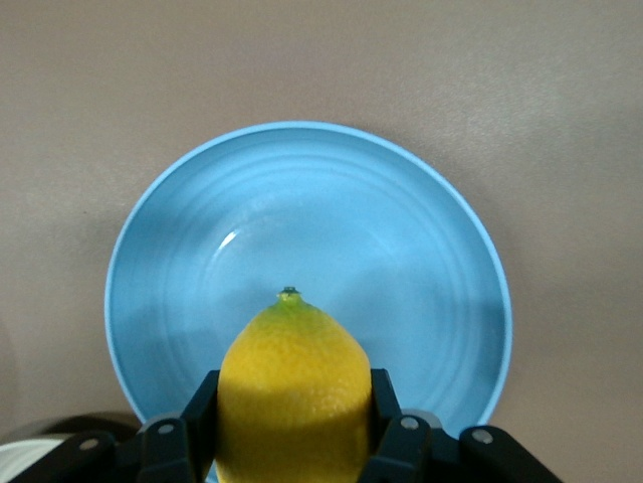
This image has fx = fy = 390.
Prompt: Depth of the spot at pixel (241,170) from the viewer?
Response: It's about 18.9 cm away.

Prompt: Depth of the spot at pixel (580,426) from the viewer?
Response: It's about 20.7 cm away.

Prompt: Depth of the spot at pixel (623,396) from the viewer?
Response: It's about 20.2 cm away.

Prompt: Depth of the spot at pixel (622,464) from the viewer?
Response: It's about 20.8 cm away.

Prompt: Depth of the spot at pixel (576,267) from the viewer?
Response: It's about 19.4 cm away.

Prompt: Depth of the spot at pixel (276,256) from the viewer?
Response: It's about 20.3 cm away.

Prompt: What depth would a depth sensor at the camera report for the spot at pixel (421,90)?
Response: I'd estimate 18.9 cm.

